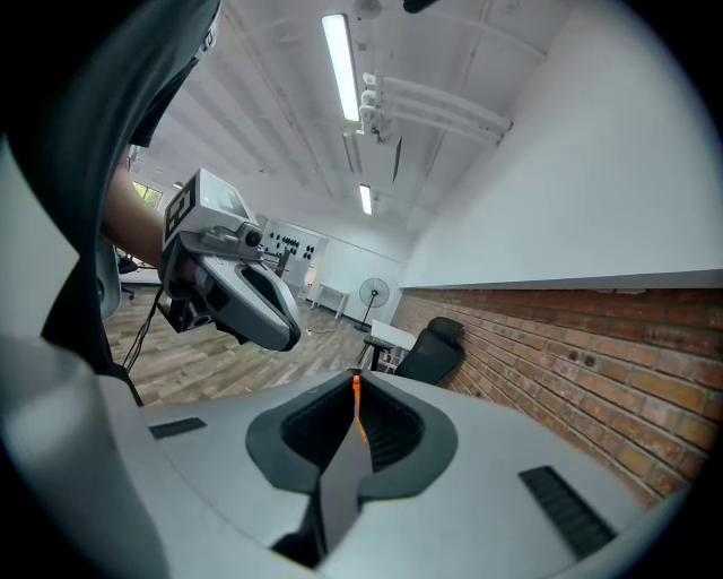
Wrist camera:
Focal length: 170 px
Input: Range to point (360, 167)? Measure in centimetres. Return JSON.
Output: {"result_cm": 227}
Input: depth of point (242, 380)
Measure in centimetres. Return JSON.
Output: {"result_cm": 118}
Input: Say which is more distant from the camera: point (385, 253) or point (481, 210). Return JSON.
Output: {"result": "point (385, 253)"}
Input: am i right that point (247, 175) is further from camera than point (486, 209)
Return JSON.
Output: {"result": true}
